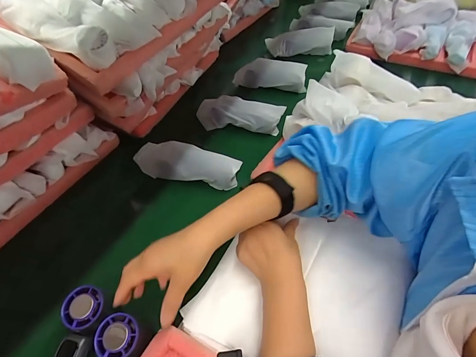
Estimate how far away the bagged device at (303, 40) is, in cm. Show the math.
Endpoints: (265, 43), (333, 40)
True span ~ 21.1 cm
Span in pixels = sqrt((333 - 265)**2 + (43 - 40)**2) = 68 px
Focal length ~ 290 px
Distance = focal length * true span / span in pixels = 290 * 21.1 / 68 = 90.0 cm
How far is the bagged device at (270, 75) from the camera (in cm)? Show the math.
Endpoints: (235, 73), (305, 80)
True span ~ 18.5 cm
Span in pixels = sqrt((305 - 235)**2 + (80 - 73)**2) = 70 px
Distance = focal length * true span / span in pixels = 290 * 18.5 / 70 = 76.6 cm
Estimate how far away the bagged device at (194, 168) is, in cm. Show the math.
Endpoints: (135, 154), (237, 172)
True span ~ 20.1 cm
Span in pixels = sqrt((237 - 135)**2 + (172 - 154)**2) = 104 px
Distance = focal length * true span / span in pixels = 290 * 20.1 / 104 = 56.0 cm
